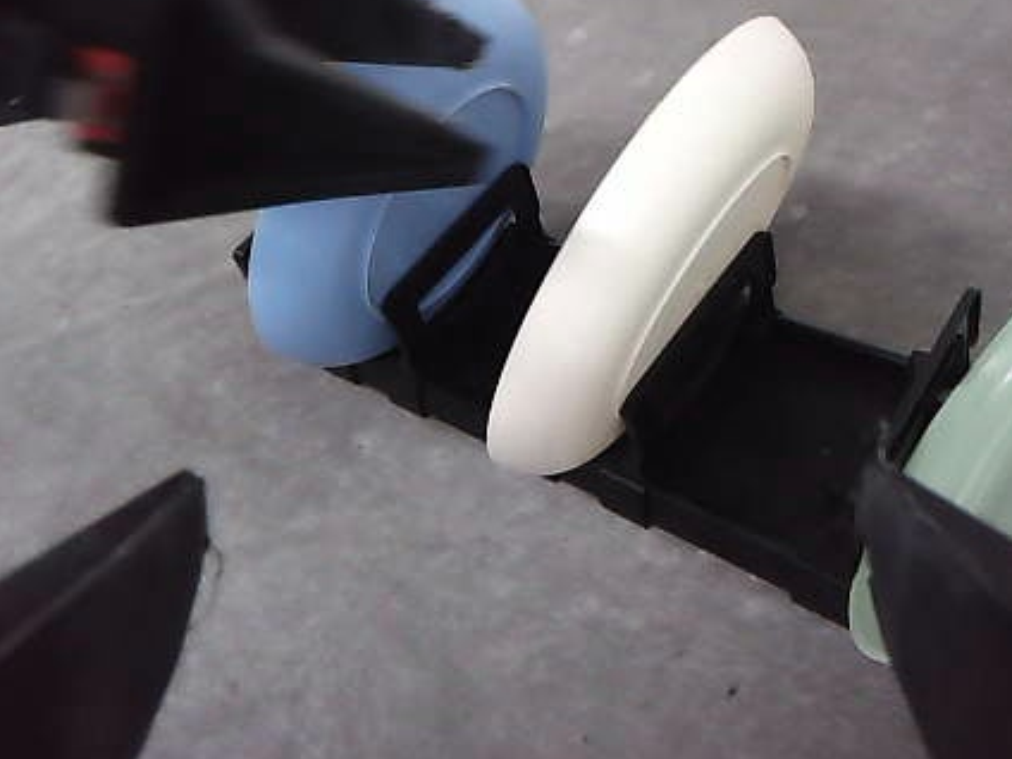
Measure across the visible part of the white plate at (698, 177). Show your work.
True size: about 17.8 cm
Edges: (501, 461), (798, 43)
Apparent size = sqrt((798 - 501)^2 + (461 - 43)^2) = 513 px
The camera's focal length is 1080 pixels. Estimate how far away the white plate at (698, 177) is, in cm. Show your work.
Depth = focal length * true size / apparent size = 1080 * 17.8 / 513 = 37.5 cm
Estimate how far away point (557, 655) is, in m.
0.423
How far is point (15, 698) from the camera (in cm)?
8.5
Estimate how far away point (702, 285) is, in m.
0.410
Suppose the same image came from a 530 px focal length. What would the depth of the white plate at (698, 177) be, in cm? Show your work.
Depth = focal length * true size / apparent size = 530 * 17.8 / 513 = 18.4 cm
